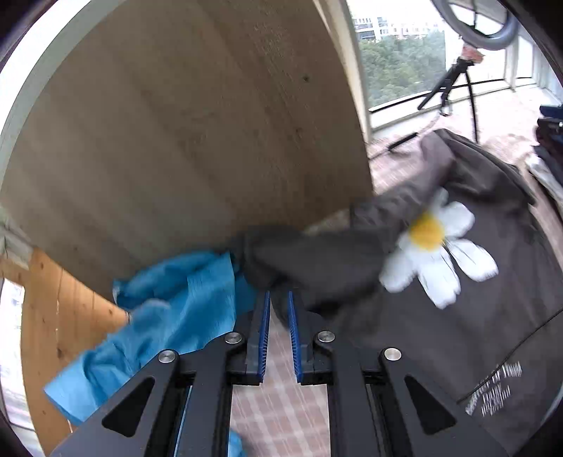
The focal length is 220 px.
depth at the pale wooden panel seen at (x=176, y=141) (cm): 15.5
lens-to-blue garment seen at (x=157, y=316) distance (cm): 24.8
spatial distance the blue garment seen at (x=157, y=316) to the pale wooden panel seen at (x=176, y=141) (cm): 22.6
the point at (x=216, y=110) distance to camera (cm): 14.7
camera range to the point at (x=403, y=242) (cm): 25.2
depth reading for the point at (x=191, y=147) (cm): 16.4
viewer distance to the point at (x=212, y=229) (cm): 23.3
